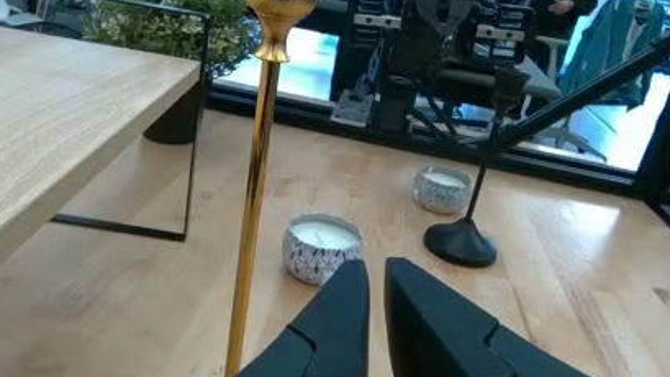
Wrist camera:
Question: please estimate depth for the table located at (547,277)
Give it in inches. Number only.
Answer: 19.1

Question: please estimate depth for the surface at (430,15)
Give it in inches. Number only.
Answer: 19.7

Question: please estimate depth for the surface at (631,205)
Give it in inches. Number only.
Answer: 27.5

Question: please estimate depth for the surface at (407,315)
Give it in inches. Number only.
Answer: 3.4

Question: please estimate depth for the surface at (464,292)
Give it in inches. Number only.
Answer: 17.3

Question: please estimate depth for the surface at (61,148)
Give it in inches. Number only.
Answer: 8.1

